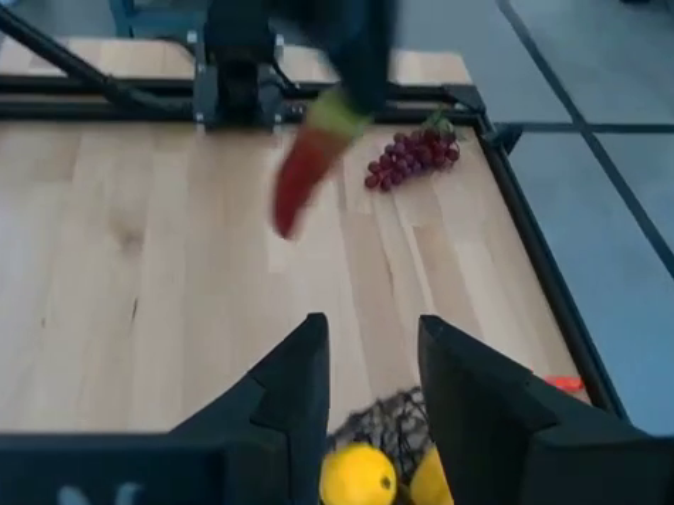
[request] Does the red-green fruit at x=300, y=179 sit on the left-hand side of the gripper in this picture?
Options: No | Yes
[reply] Yes
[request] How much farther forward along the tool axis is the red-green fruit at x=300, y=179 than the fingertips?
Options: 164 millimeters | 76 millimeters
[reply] 164 millimeters
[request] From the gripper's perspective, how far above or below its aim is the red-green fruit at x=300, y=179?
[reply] 3 millimeters up
